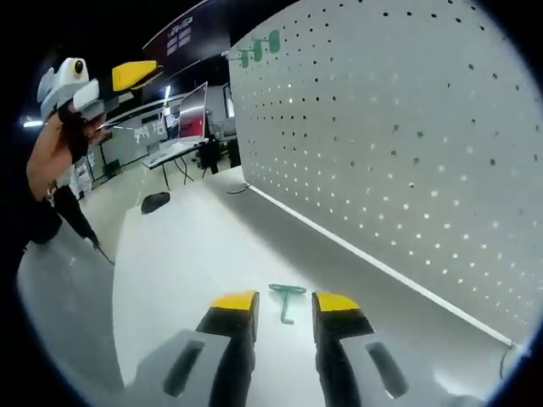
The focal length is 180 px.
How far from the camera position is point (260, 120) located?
1.003ft

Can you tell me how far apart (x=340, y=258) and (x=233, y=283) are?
15.0cm

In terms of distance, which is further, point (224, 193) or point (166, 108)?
point (166, 108)

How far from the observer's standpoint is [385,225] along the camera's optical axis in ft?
0.605

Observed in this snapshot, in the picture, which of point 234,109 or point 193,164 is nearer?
point 234,109

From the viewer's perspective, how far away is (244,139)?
1.263 ft

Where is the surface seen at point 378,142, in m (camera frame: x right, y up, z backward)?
(0.099, 0.066, -0.155)

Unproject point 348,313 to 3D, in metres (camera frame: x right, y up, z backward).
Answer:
(0.036, -0.056, -0.079)

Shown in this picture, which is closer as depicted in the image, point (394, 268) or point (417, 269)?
point (417, 269)

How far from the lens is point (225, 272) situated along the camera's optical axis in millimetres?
231

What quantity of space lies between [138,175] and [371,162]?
5452 mm

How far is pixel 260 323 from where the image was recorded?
6.48 inches

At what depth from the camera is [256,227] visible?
0.315m

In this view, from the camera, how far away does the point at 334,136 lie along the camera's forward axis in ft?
0.646

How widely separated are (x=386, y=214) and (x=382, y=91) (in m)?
0.133

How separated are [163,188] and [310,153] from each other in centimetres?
341.3

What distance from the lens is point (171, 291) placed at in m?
0.198
